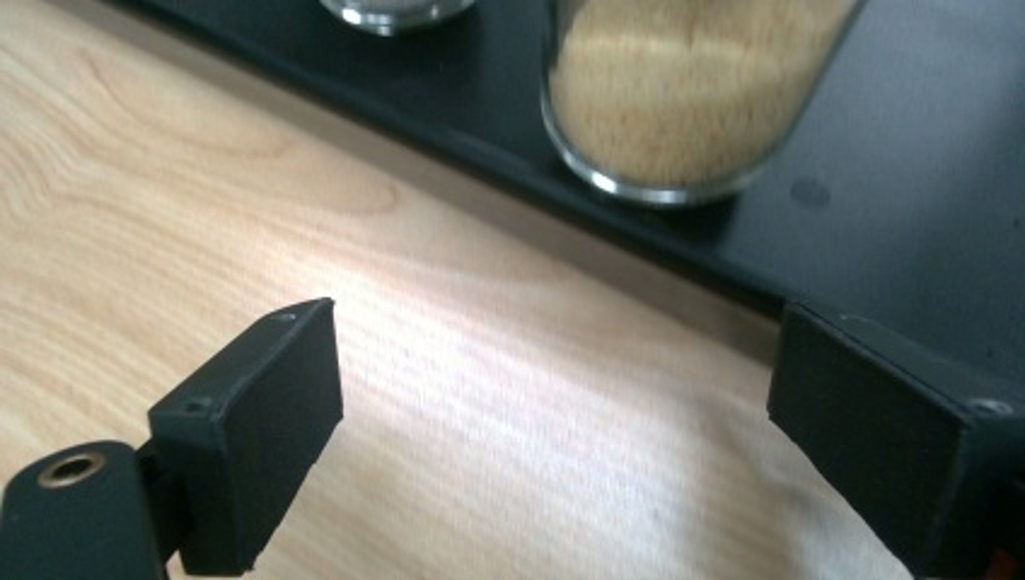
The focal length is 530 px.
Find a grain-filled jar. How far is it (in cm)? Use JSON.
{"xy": [678, 78], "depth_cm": 9.7}
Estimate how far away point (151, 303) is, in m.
0.131
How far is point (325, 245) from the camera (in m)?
0.140
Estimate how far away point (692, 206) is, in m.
0.126
